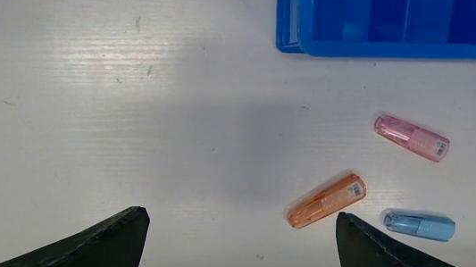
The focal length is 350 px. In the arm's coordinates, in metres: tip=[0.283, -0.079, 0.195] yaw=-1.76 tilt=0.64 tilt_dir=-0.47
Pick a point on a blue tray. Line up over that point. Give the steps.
Blue tray: pixel (349, 9)
Where the gripper would land: (207, 143)
Offset right in the picture ~ 0.126 m
Offset up in the picture ~ 0.118 m
Picture right, in the arm's axes = (cos(yaw), sin(yaw)) = (cos(-1.76), sin(-1.76)) = (-0.188, -0.982)
Picture up, in the arm's axes = (-sin(yaw), cos(yaw)) = (0.982, -0.188)
Move = offset right * picture right + offset up * picture up = 0.126 * (-0.188, -0.982) + 0.118 * (0.982, -0.188) = (0.092, -0.146) m
New position = tip + move = (0.283, -0.079) + (0.092, -0.146) = (0.375, -0.225) m
Length of the move = sqrt(0.092**2 + (-0.146)**2) = 0.173 m
Lined up to begin with (within 0.02 m)? 0.173 >= 0.02, so no
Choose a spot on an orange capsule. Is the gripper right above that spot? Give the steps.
Orange capsule: pixel (344, 190)
Where the gripper would land: (207, 143)
Offset right in the picture ~ 0.134 m
Offset up in the picture ~ -0.050 m
Picture right, in the arm's axes = (cos(yaw), sin(yaw)) = (cos(-1.76), sin(-1.76)) = (-0.188, -0.982)
Picture up, in the arm's axes = (-sin(yaw), cos(yaw)) = (0.982, -0.188)
Move = offset right * picture right + offset up * picture up = 0.134 * (-0.188, -0.982) + (-0.050) * (0.982, -0.188) = (-0.074, -0.122) m
New position = tip + move = (0.283, -0.079) + (-0.074, -0.122) = (0.209, -0.201) m
Length of the move = sqrt((-0.074)**2 + (-0.122)**2) = 0.143 m
Lined up (within 0.02 m)? 0.143 >= 0.02, so no
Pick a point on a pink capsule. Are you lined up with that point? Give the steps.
Pink capsule: pixel (430, 146)
Where the gripper would land: (207, 143)
Offset right in the picture ~ 0.223 m
Offset up in the picture ~ -0.006 m
Picture right, in the arm's axes = (cos(yaw), sin(yaw)) = (cos(-1.76), sin(-1.76)) = (-0.188, -0.982)
Picture up, in the arm's axes = (-sin(yaw), cos(yaw)) = (0.982, -0.188)
Move = offset right * picture right + offset up * picture up = 0.223 * (-0.188, -0.982) + (-0.006) * (0.982, -0.188) = (-0.048, -0.218) m
New position = tip + move = (0.283, -0.079) + (-0.048, -0.218) = (0.235, -0.297) m
Length of the move = sqrt((-0.048)**2 + (-0.218)**2) = 0.223 m
Lined up (within 0.02 m)? 0.223 >= 0.02, so no
